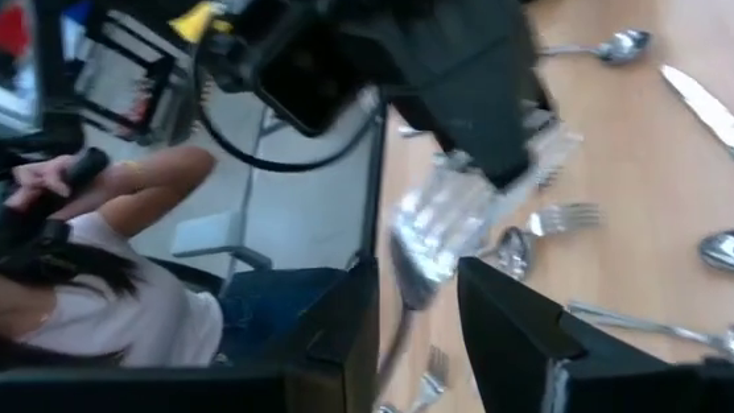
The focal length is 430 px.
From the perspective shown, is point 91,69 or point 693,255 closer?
point 693,255

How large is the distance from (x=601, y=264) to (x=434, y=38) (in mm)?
360

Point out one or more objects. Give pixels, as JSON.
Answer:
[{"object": "spoon", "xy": [413, 265]}]

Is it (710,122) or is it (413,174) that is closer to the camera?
(710,122)

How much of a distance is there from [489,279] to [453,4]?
8.5 cm

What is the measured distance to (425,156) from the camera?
610 mm

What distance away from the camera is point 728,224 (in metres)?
0.35

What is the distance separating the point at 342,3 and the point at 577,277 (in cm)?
37.7

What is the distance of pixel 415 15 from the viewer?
0.436 ft

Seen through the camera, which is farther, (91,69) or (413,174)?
(91,69)

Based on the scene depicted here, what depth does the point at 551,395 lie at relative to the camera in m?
0.06

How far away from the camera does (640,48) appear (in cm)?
45.3

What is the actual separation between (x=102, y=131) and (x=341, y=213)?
2.77 meters

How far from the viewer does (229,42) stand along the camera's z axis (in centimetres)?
17.5

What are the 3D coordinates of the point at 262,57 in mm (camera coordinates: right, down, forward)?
(-41, -58, 169)

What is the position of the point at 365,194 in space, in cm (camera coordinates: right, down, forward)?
(-0.2, -1.8, 65.8)

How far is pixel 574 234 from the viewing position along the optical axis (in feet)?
1.42

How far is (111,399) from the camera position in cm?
3.5
